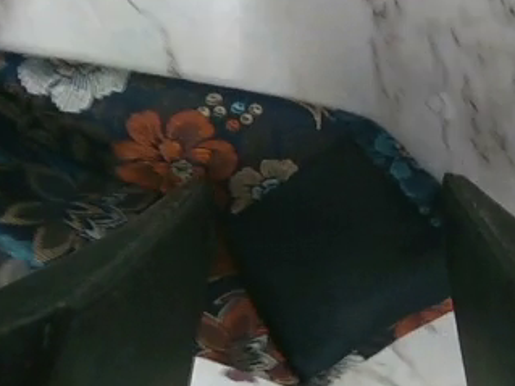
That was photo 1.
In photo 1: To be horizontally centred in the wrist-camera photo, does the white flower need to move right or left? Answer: right
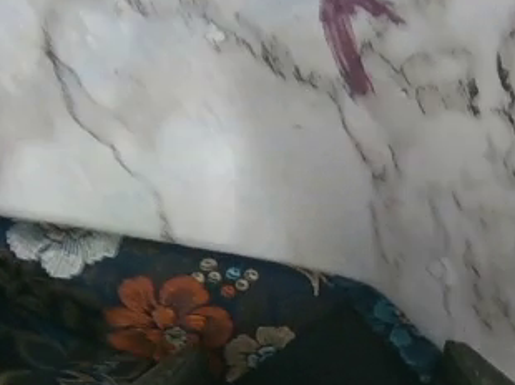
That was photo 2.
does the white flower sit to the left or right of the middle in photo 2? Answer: left
